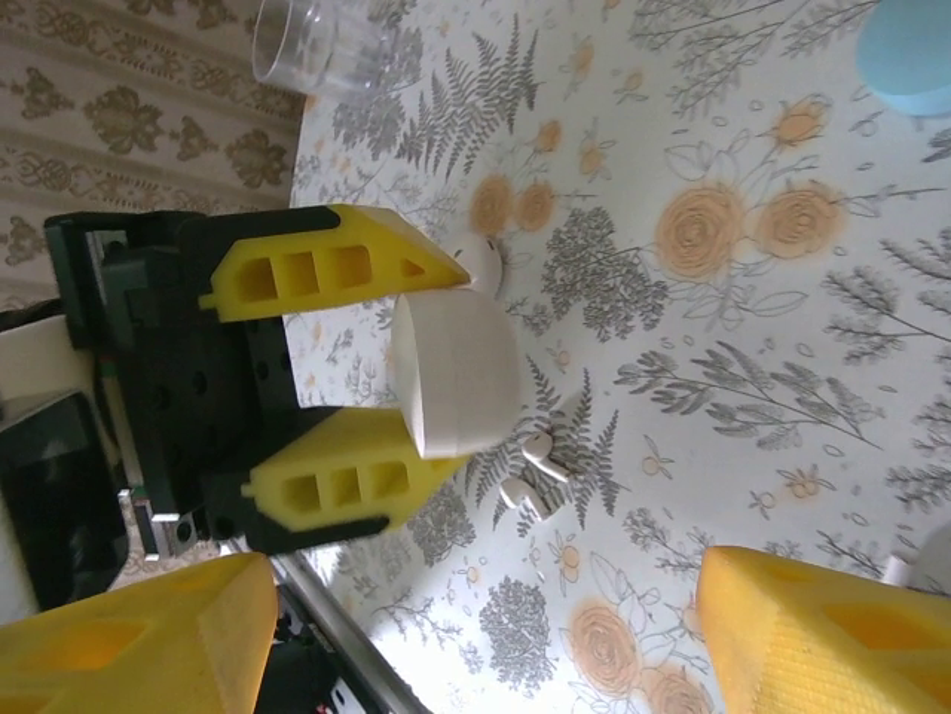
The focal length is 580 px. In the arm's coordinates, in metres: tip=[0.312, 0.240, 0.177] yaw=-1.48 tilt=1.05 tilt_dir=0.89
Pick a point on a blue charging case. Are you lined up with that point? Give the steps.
Blue charging case: pixel (902, 58)
Where the gripper would land if lowered vertically: (859, 520)
Offset right in the image ≈ 0.040 m
Offset up in the image ≈ 0.138 m
Image right, in the arm's axes = (cos(yaw), sin(yaw)) = (cos(-1.48), sin(-1.48)) = (0.091, -0.996)
Image up, in the arm's axes = (-sin(yaw), cos(yaw)) = (0.996, 0.091)
Move = offset right × image right + offset up × image up = 0.040 × (0.091, -0.996) + 0.138 × (0.996, 0.091) = (0.141, -0.027) m
Target = tip + move = (0.312, 0.240) + (0.141, -0.027) = (0.453, 0.213) m
Distance to move = √(0.141² + (-0.027)²) = 0.144 m
Lined up (within 0.02 m)? 0.144 ≥ 0.02, so no
